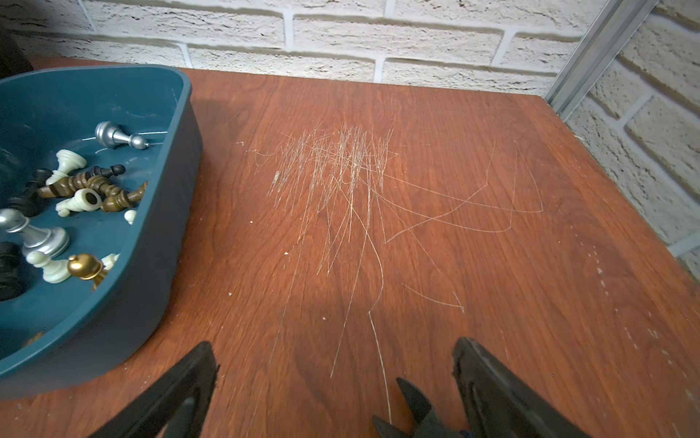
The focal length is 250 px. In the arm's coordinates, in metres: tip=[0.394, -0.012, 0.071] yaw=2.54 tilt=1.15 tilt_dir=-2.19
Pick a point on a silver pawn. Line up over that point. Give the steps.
Silver pawn: at (110, 135)
Spot straight below the gripper: (337, 380)
Error right in the picture: about -0.227 m
Error up in the picture: about 0.185 m
Picture right, in the arm's axes = (cos(yaw), sin(yaw)) = (cos(2.54), sin(2.54)) = (-0.824, 0.566)
Picture up, in the arm's axes = (-sin(yaw), cos(yaw)) = (-0.566, -0.824)
Move = error right * picture right + error up * picture up = -0.227 * (-0.824, 0.566) + 0.185 * (-0.566, -0.824) = (0.082, -0.281) m
New position = tip + move = (0.394, -0.012) + (0.082, -0.281) = (0.476, -0.293) m
Distance to move = sqrt(0.082^2 + (-0.281)^2) = 0.293 m
Lined up already (within 0.02 m)? 0.293 >= 0.02, so no
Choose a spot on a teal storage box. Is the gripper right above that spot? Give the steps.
Teal storage box: at (96, 326)
Spot straight below the gripper: (337, 380)
Error right in the picture: about -0.109 m
Error up in the picture: about 0.011 m
Picture right, in the arm's axes = (cos(yaw), sin(yaw)) = (cos(2.54), sin(2.54)) = (-0.824, 0.566)
Picture up, in the arm's axes = (-sin(yaw), cos(yaw)) = (-0.566, -0.824)
Move = error right * picture right + error up * picture up = -0.109 * (-0.824, 0.566) + 0.011 * (-0.566, -0.824) = (0.084, -0.071) m
New position = tip + move = (0.394, -0.012) + (0.084, -0.071) = (0.478, -0.083) m
Distance to move = sqrt(0.084^2 + (-0.071)^2) = 0.110 m
Lined up (within 0.02 m)? 0.110 >= 0.02, so no
